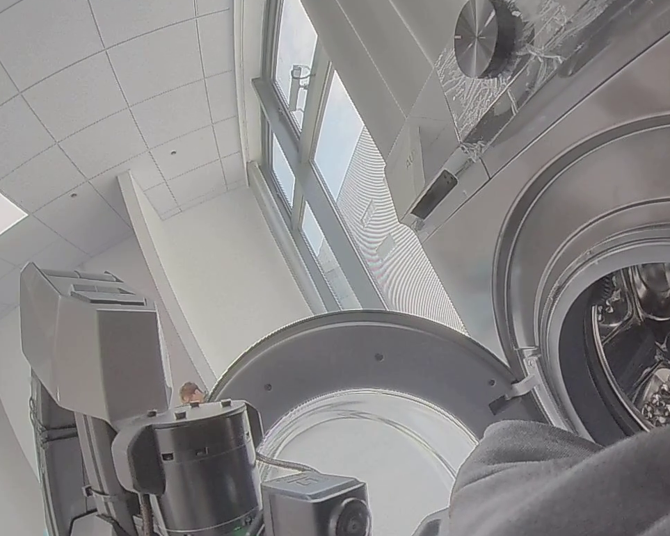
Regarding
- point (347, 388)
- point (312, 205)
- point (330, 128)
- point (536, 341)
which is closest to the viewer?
point (536, 341)

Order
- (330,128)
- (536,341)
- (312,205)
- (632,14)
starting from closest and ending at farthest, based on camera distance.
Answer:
(632,14), (536,341), (330,128), (312,205)

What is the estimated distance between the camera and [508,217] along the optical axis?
287 mm

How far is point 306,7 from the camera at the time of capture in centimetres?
130.1

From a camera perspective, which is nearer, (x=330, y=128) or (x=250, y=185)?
(x=330, y=128)

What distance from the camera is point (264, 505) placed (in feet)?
0.41

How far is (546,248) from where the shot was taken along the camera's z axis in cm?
26.4

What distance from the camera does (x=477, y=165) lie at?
29.3cm

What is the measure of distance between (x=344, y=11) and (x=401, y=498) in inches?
51.86

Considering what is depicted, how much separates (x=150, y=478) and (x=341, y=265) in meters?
2.76

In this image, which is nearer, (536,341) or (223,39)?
(536,341)

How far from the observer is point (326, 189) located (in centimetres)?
291.2

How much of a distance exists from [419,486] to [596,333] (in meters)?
0.27

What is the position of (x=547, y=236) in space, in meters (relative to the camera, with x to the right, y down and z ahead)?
(0.168, -0.031, 0.257)

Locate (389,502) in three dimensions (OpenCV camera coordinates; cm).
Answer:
(4.5, 25.9, 34.9)

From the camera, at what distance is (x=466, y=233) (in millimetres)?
363

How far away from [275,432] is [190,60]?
2.91m

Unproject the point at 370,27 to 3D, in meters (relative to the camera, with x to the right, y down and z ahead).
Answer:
(0.059, -0.720, 1.012)

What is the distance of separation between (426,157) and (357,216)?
228.7 centimetres

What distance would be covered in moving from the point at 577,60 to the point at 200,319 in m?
3.87

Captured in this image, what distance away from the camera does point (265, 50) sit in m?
2.73

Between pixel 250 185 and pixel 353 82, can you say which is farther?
pixel 250 185

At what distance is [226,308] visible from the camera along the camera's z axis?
3.76m
